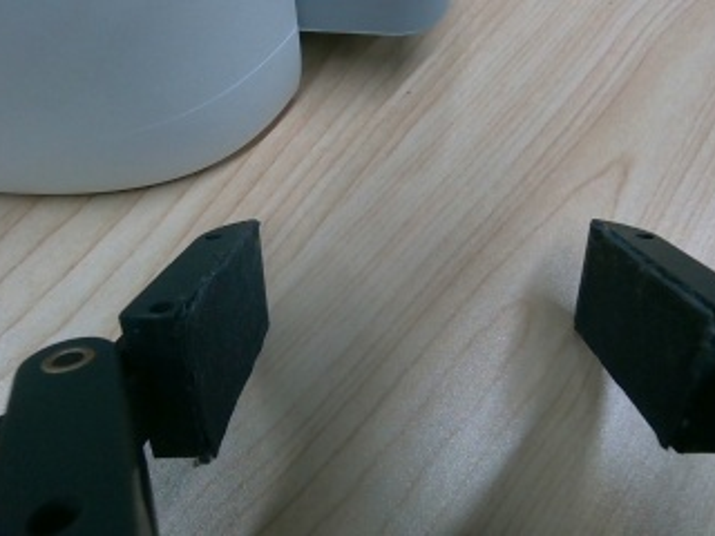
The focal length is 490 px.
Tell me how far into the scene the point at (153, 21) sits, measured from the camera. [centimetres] 8.7 centimetres
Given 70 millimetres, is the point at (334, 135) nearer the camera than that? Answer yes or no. no
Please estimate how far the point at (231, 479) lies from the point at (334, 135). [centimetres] 8.4 centimetres
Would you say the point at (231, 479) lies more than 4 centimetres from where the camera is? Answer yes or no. yes
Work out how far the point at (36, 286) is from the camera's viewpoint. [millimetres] 113 millimetres
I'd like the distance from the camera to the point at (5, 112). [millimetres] 97 millimetres
